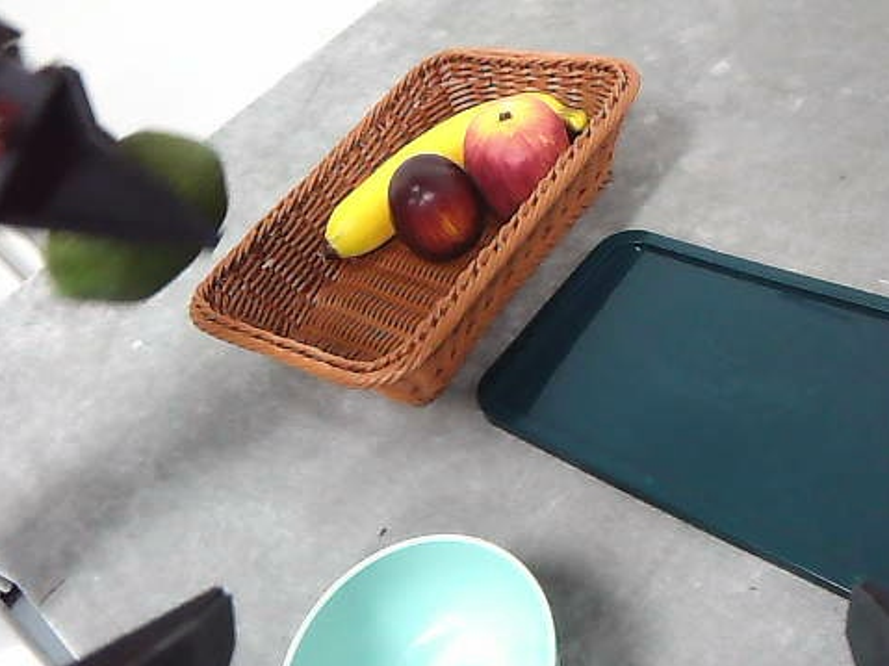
Jaw opening for the red-orange fruit at x=513, y=149 (cm)? Round it. Reply in plain English. Answer: I'd estimate 7 centimeters.
between the red-orange fruit at x=513, y=149 and the dark teal tray which is further from camera
Reply in plain English. Answer: The red-orange fruit is the farther one.
What width must the gripper clear to close on the dark maroon fruit at x=433, y=203 (cm)? Round it. Reply in plain English. Answer: About 7 centimeters across.
How do the banana and the held avocado compare, which is closer to the camera? Reply in plain English. Answer: That would be the held avocado.
